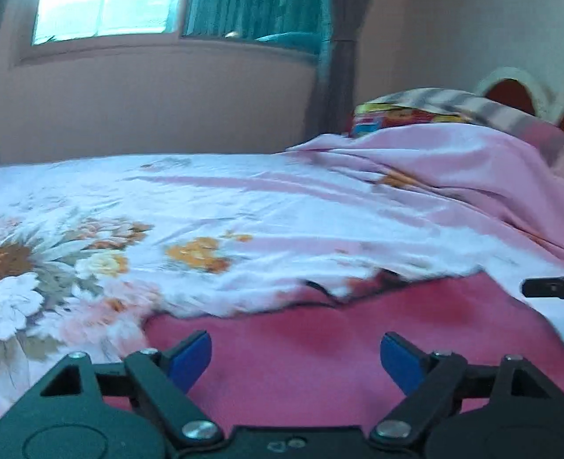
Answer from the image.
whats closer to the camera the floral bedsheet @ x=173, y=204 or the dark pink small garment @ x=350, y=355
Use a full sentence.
Of the dark pink small garment @ x=350, y=355 and the floral bedsheet @ x=173, y=204, the one nearer the lens is the dark pink small garment.
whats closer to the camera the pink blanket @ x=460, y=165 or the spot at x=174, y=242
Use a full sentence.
Of the spot at x=174, y=242 and the pink blanket @ x=460, y=165, the one nearer the lens is the spot at x=174, y=242.
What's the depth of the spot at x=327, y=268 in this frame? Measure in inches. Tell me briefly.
Measured from the camera, the spot at x=327, y=268 is 13.8in away.
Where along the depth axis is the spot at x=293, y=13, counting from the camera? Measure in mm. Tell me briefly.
The spot at x=293, y=13 lies at roughly 1878mm from the camera.
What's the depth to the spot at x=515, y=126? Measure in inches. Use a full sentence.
Looking through the camera, the spot at x=515, y=126 is about 24.7in away.
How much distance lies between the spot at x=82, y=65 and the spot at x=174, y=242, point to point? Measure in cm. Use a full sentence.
The real-world distance between the spot at x=82, y=65 and the spot at x=174, y=242 is approximately 136.7cm.
